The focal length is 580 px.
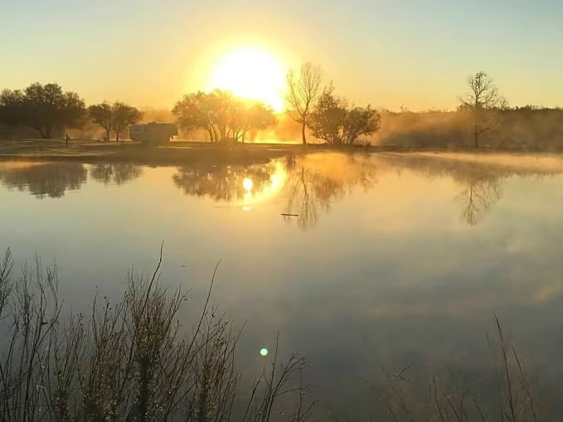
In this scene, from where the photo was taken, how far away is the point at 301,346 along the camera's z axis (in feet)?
24.8

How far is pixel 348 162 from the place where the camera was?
41.1 m

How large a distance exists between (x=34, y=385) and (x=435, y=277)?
7893 mm

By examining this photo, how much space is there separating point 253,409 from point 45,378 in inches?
82.2

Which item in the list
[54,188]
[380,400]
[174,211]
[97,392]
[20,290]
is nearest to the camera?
[97,392]

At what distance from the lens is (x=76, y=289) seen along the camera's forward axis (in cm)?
971

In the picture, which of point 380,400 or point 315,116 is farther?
point 315,116

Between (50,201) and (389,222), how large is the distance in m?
12.0

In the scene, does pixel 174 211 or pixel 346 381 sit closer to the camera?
pixel 346 381

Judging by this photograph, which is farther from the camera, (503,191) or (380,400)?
(503,191)

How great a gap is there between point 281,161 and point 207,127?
24.1m

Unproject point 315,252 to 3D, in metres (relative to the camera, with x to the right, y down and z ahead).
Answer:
(0.76, 0.94, 13.17)

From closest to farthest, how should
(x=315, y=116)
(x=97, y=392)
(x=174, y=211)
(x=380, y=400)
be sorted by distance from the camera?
(x=97, y=392), (x=380, y=400), (x=174, y=211), (x=315, y=116)

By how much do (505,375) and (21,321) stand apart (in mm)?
5989

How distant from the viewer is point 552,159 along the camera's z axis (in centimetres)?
4484

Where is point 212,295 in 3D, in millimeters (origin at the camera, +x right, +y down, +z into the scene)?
(-1146, 1406, 9647)

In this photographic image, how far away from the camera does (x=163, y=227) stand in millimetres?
15844

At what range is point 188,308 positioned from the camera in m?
8.86

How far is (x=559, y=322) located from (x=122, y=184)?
21.7 m

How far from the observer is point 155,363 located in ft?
13.0

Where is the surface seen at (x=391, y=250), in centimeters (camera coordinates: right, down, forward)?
(250, 91, 1330)

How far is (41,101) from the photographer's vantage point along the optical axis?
221 ft

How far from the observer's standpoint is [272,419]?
5613 millimetres
